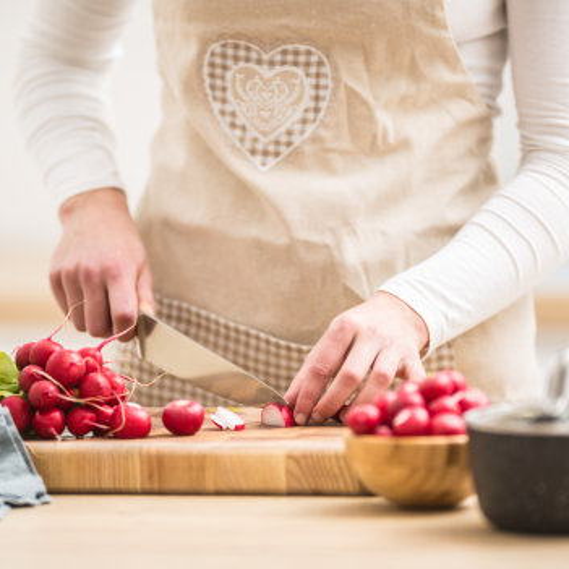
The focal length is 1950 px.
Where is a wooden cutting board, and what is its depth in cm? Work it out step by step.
Location: (201, 462)
Edges: (36, 466), (344, 459)
Span in pixels = √((344 − 36)² + (466 − 459)²) = 308 px
Real span ≈ 26.3 cm
Depth = focal length × real span / span in pixels = 1950 × 26.3 / 308 = 166.5 cm
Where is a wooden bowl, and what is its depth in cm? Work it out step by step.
Location: (414, 469)
Edges: (347, 456), (470, 479)
Span in pixels = √((470 − 347)² + (479 − 456)²) = 125 px
Real span ≈ 9.7 cm
Depth = focal length × real span / span in pixels = 1950 × 9.7 / 125 = 151.3 cm
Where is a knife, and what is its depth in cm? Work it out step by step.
Location: (200, 363)
Edges: (136, 329), (284, 404)
Span in pixels = √((284 − 136)² + (404 − 329)²) = 166 px
Real span ≈ 16.6 cm
Depth = focal length × real span / span in pixels = 1950 × 16.6 / 166 = 195.0 cm
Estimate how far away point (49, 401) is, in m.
1.748
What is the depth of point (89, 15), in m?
2.178
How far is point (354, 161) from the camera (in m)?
2.008
